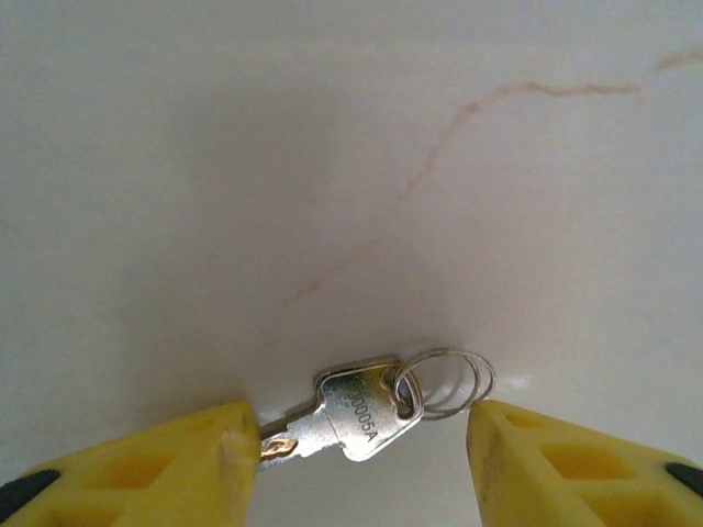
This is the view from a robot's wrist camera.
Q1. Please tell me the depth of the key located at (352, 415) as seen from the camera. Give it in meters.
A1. 0.097

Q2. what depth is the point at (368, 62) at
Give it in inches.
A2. 3.1

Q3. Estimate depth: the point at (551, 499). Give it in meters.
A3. 0.056

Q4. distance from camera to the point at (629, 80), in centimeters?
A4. 9.0

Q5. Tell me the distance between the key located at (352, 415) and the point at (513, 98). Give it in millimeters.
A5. 75

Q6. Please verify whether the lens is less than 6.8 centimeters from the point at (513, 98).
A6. No

